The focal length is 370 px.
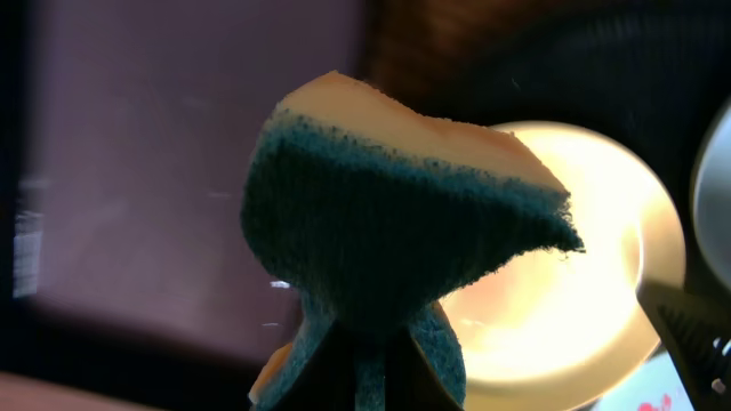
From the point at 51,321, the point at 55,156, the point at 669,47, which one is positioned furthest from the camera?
the point at 51,321

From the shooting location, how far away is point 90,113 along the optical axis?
0.693 feet

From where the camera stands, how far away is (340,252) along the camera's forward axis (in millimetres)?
77

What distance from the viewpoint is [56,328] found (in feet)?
0.803

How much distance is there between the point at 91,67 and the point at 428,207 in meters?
0.227

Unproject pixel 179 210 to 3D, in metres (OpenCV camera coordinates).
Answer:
(-0.115, 0.003, 0.225)

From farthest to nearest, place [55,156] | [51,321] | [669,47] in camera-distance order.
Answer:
1. [51,321]
2. [55,156]
3. [669,47]

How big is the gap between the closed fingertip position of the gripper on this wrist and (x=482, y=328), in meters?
0.166

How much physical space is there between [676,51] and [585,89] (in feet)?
0.160

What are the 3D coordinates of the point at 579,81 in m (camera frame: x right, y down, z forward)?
(0.115, -0.068, 0.199)

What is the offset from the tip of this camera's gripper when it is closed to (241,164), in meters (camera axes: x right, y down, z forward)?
(-0.073, -0.058, 0.122)

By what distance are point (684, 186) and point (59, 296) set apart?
15.51 inches

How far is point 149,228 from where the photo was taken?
229 mm

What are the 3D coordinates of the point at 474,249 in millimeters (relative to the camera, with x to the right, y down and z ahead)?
(22, 9, 75)

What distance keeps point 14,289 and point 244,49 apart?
21.0cm

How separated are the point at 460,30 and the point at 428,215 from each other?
160 millimetres

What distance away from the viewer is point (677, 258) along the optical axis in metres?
0.205

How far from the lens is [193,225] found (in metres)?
0.227

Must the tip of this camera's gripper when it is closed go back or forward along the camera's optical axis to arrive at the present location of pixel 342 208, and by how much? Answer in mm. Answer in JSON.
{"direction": "back", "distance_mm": 22}

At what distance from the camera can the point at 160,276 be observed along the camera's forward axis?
0.776ft

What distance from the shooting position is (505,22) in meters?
0.195

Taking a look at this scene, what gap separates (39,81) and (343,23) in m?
0.174

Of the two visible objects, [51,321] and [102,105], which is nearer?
[102,105]

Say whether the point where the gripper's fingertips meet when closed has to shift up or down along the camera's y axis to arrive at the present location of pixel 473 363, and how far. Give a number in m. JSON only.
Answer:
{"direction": "down", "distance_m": 0.070}

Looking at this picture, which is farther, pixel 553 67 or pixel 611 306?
pixel 611 306

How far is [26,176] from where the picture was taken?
0.710 ft
